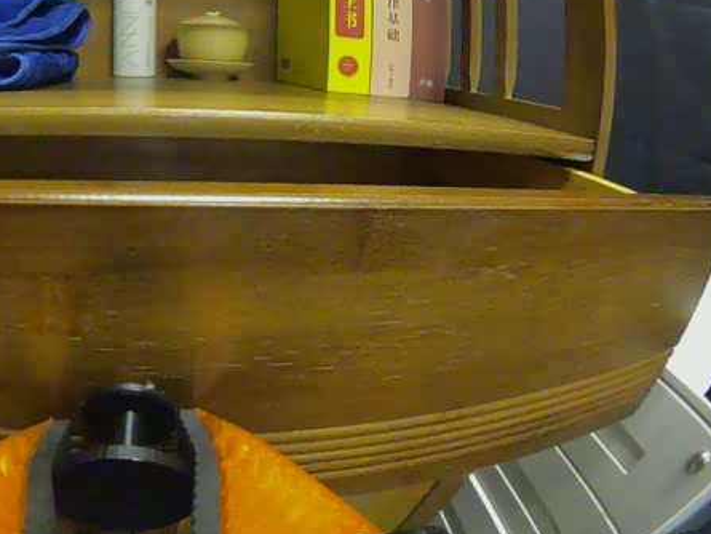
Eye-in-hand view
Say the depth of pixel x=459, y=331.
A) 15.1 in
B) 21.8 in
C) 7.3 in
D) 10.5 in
C
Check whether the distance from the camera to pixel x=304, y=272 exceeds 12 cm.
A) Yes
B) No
A
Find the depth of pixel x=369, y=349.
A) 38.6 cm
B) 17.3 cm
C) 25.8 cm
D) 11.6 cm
B
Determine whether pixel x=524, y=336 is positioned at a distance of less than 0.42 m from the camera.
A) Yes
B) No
A
